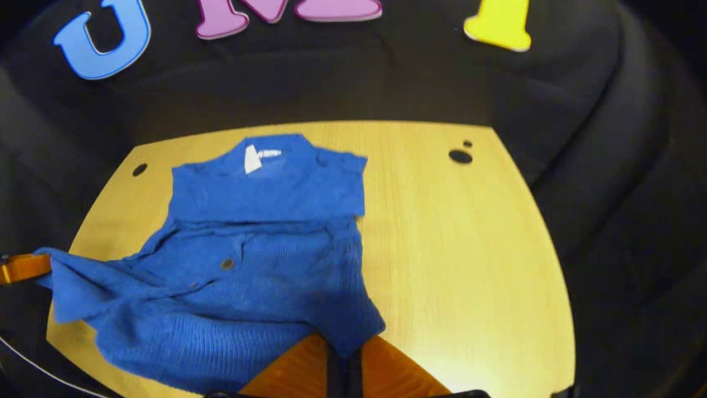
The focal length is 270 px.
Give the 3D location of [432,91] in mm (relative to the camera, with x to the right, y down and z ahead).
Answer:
(186, -283, 552)

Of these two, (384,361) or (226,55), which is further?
(226,55)

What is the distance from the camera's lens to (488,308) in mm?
329

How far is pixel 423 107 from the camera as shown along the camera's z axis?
0.603 metres

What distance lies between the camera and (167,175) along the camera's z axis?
0.575 m

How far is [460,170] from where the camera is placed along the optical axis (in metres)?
0.530

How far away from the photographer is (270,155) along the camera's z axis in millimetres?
576

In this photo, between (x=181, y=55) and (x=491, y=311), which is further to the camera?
(x=181, y=55)

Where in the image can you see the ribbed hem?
(195,346)

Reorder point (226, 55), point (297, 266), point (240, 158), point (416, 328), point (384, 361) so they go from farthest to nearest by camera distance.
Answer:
point (240, 158), point (226, 55), point (297, 266), point (416, 328), point (384, 361)

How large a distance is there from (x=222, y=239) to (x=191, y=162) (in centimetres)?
32.6

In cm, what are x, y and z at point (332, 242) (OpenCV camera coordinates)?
(-3.2, 7.4, 40.0)

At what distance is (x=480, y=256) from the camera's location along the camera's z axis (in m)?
0.392

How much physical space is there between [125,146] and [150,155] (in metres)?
0.173

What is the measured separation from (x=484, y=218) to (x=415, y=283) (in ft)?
0.647

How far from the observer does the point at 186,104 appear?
1.840ft

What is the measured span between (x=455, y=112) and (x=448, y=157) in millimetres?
158

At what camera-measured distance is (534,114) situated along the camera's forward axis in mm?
568
